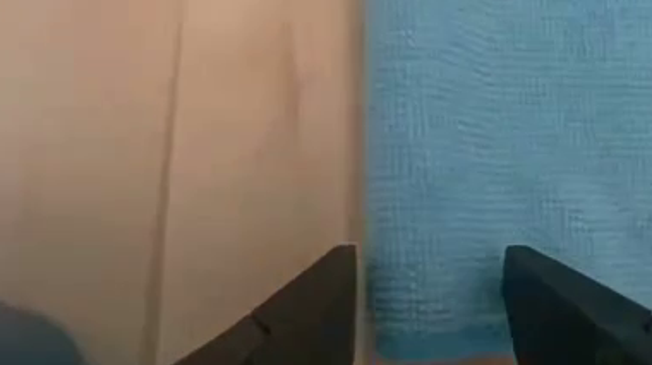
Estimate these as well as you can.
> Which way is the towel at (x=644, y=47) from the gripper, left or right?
In the photo, the towel at (x=644, y=47) is found to the right of the gripper.
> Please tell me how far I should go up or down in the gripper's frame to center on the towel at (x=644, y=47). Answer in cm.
Viewed through the wrist-mounted camera, the towel at (x=644, y=47) is displaced vertically from the gripper's boresight by 3.8 centimeters up.
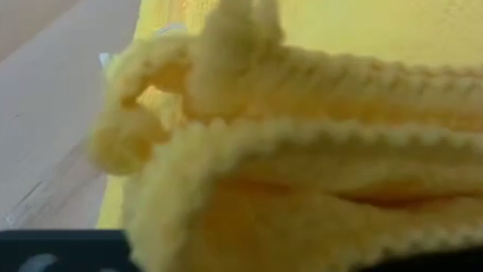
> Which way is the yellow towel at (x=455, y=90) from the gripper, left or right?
In the photo, the yellow towel is found to the right of the gripper.
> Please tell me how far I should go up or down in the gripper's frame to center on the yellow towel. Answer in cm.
Viewed through the wrist-mounted camera, the yellow towel is displaced vertically from the gripper's boresight by 3.7 centimeters up.
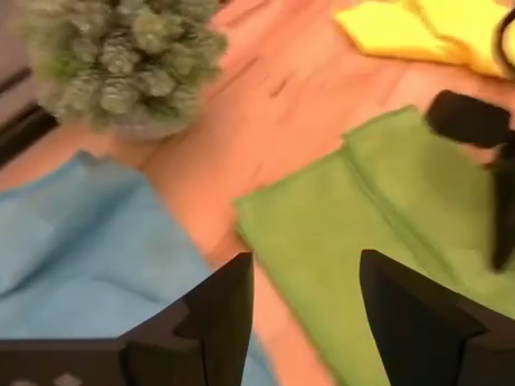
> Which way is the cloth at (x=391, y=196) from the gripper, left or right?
In the photo, the cloth at (x=391, y=196) is found to the right of the gripper.
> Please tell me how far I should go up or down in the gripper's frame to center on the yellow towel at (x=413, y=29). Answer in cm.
Viewed through the wrist-mounted camera, the yellow towel is displaced vertically from the gripper's boresight by 10.5 centimeters up.
